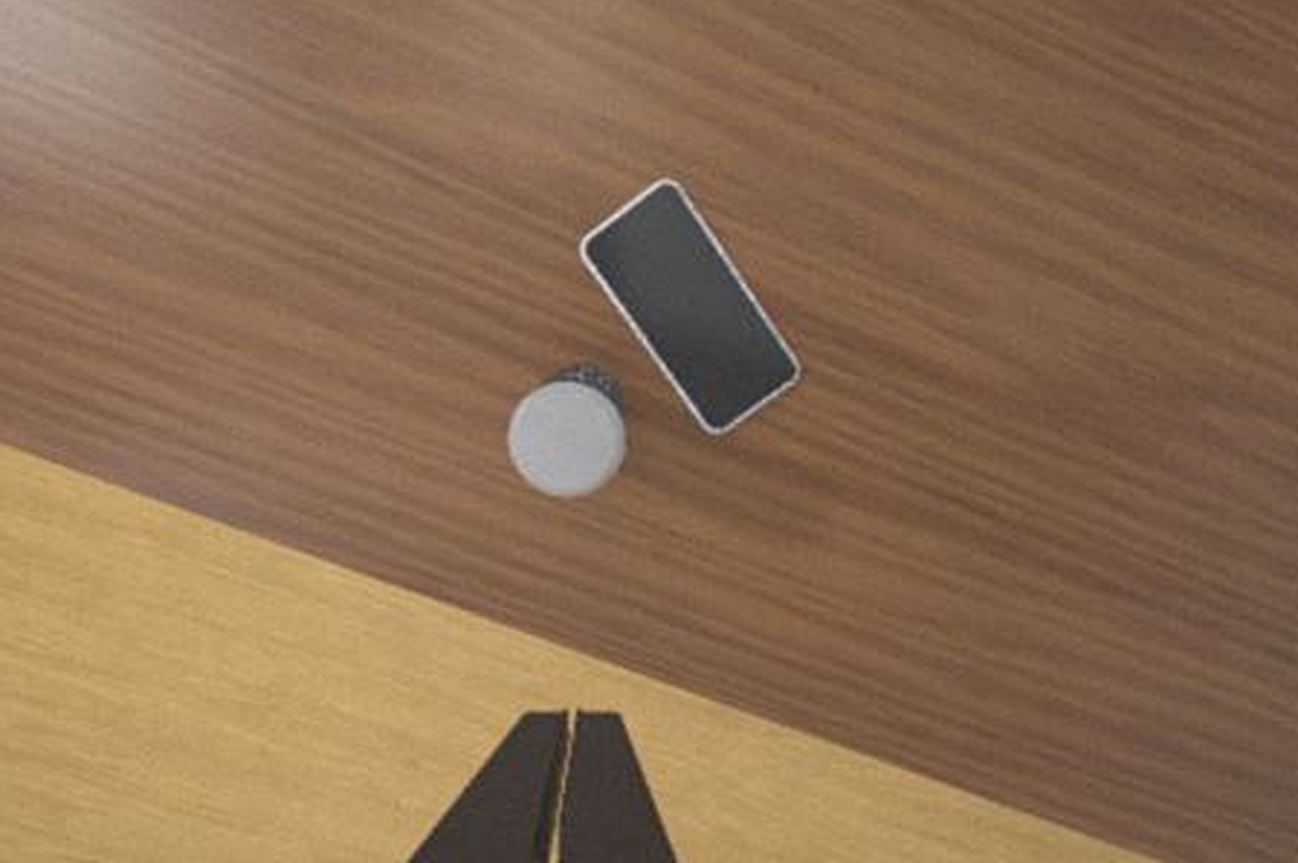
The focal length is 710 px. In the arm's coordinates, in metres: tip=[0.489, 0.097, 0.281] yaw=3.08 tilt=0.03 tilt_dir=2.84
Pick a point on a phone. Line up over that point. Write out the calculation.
Phone: pixel (691, 305)
Going straight down, the gripper lands at: (602, 457)
Offset right in the image ≈ 0.051 m
Offset up in the image ≈ 0.069 m
Image right, in the arm's axes = (cos(yaw), sin(yaw)) = (cos(3.08), sin(3.08)) = (-0.998, 0.062)
Image up, in the arm's axes = (-sin(yaw), cos(yaw)) = (-0.062, -0.998)
Move = offset right × image right + offset up × image up = 0.051 × (-0.998, 0.062) + 0.069 × (-0.062, -0.998) = (-0.055, -0.066) m
Goal = tip + move = (0.489, 0.097) + (-0.055, -0.066) = (0.434, 0.031) m
Length of the move = √((-0.055)² + (-0.066)²) = 0.086 m
Lined up before moving (within 0.02 m)? 0.086 ≥ 0.02, so no
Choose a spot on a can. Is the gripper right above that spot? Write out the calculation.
Can: pixel (569, 432)
Going straight down, the gripper lands at: (602, 457)
Offset right in the image ≈ -0.015 m
Offset up in the image ≈ 0.011 m
Image right, in the arm's axes = (cos(yaw), sin(yaw)) = (cos(3.08), sin(3.08)) = (-0.998, 0.062)
Image up, in the arm's axes = (-sin(yaw), cos(yaw)) = (-0.062, -0.998)
Move = offset right × image right + offset up × image up = -0.015 × (-0.998, 0.062) + 0.011 × (-0.062, -0.998) = (0.014, -0.012) m
Goal = tip + move = (0.489, 0.097) + (0.014, -0.012) = (0.503, 0.085) m
Length of the move = √(0.014² + (-0.012)²) = 0.018 m
Lined up (within 0.02 m)? 0.018 < 0.02, so yes
